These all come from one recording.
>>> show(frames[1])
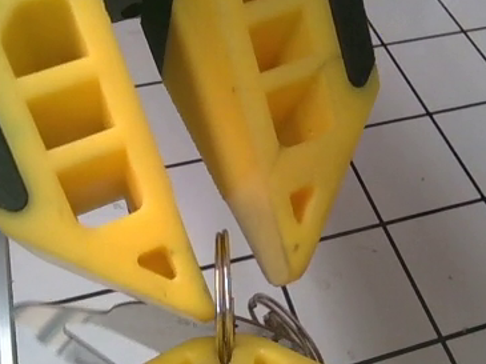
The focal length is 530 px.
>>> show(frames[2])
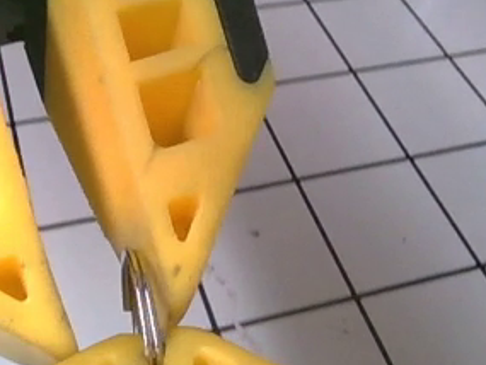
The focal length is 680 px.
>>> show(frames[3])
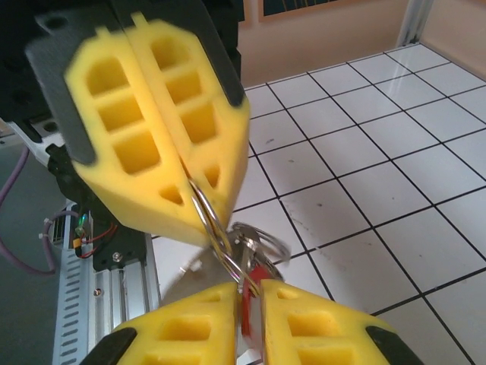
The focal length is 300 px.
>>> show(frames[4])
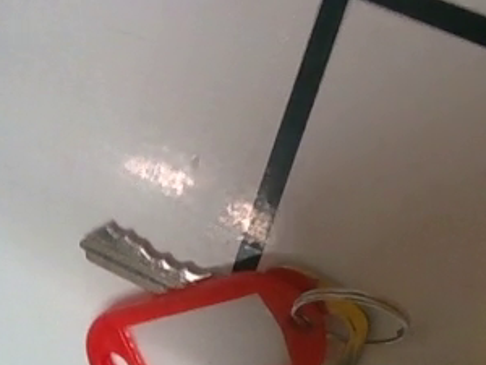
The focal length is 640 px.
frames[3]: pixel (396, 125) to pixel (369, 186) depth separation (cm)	8.5
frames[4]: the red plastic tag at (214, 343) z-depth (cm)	11.3
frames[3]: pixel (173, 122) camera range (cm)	8.2
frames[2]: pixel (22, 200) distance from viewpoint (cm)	8.4
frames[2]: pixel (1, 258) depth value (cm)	8.3
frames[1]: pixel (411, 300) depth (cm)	41.2
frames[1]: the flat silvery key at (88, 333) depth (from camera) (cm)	37.2
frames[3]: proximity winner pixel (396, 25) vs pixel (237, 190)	pixel (237, 190)
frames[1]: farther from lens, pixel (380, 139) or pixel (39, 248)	pixel (380, 139)
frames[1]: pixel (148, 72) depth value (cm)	51.6
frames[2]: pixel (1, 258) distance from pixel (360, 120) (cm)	51.5
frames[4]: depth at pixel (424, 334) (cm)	9.7
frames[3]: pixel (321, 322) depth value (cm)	7.1
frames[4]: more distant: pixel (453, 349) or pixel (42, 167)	pixel (42, 167)
